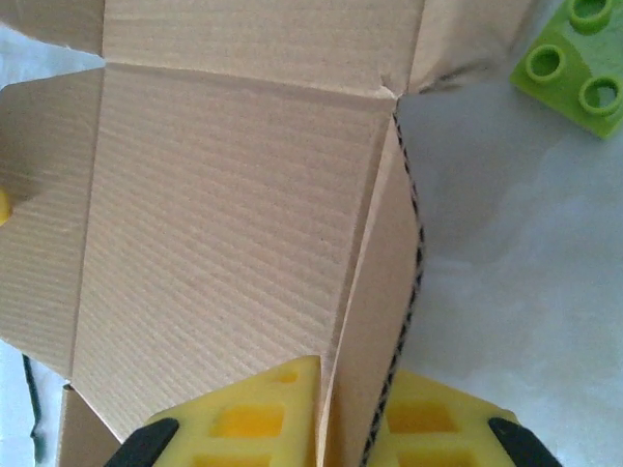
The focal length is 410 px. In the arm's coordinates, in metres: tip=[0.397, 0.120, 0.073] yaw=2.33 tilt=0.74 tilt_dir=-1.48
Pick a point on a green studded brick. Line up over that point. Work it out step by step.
Green studded brick: at (595, 42)
Where the gripper would land: (434, 321)
Error right in the picture ≈ 0.049 m
Error up in the picture ≈ 0.081 m
Picture right, in the arm's axes = (cos(yaw), sin(yaw)) = (cos(2.33), sin(2.33)) = (-0.688, 0.725)
Picture up, in the arm's axes = (-sin(yaw), cos(yaw)) = (-0.725, -0.688)
Move = error right * picture right + error up * picture up = 0.049 * (-0.688, 0.725) + 0.081 * (-0.725, -0.688) = (-0.092, -0.020) m
Target = tip + move = (0.397, 0.120) + (-0.092, -0.020) = (0.305, 0.100) m
Length of the move = sqrt((-0.092)^2 + (-0.020)^2) = 0.094 m
Lined up before the move (within 0.02 m)? 0.094 >= 0.02, so no
